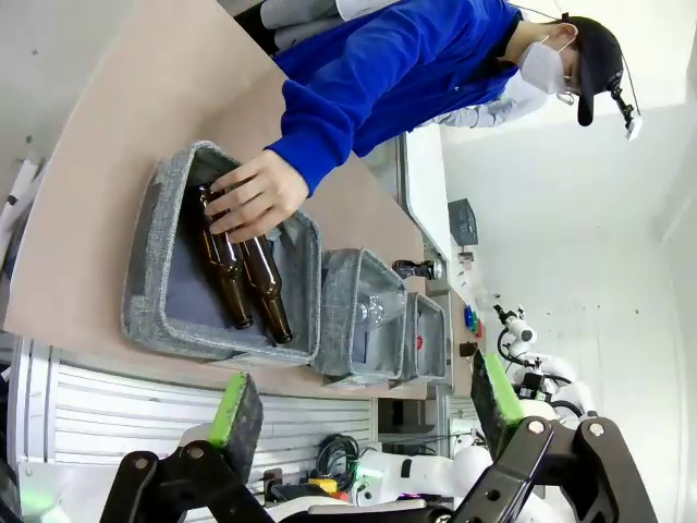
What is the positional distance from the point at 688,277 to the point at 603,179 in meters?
1.112

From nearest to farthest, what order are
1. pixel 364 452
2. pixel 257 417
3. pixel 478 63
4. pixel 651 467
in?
pixel 257 417 → pixel 478 63 → pixel 364 452 → pixel 651 467

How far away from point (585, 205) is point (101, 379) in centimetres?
334.0

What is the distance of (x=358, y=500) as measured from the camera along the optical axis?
0.954 metres

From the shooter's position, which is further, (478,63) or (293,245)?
(478,63)

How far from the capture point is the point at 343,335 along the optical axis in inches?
24.79

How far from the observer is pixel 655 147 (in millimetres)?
2022

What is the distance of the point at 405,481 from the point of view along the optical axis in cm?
94.3

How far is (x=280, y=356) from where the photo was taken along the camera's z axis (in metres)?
0.488

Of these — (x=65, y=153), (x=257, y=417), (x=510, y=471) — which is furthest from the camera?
(x=65, y=153)

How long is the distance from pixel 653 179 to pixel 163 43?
3.166m

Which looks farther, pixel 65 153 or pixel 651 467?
pixel 651 467

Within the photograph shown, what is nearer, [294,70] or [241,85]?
[241,85]

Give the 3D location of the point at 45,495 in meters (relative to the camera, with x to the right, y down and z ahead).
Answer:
(-0.373, 0.280, 0.320)

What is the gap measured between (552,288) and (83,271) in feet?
12.070

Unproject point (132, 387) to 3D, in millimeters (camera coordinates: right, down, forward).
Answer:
(-314, 174, 497)

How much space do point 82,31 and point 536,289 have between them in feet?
12.307

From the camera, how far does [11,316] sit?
0.260 m

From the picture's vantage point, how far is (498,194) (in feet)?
9.724

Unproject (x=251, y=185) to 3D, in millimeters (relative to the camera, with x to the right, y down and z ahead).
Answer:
(-107, -90, 420)

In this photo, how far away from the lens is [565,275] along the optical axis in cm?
327.9

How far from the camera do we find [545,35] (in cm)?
70.3

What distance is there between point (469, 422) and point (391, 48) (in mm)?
1959
